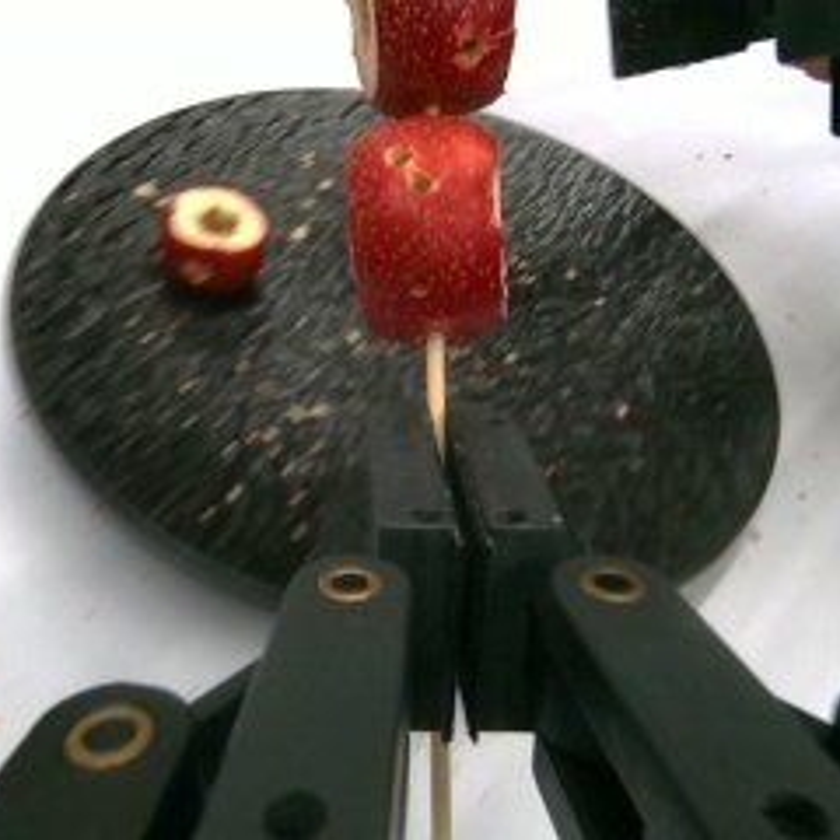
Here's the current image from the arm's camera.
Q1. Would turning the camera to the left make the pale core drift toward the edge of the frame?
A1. No.

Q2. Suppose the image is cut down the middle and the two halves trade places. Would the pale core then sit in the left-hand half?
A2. No.

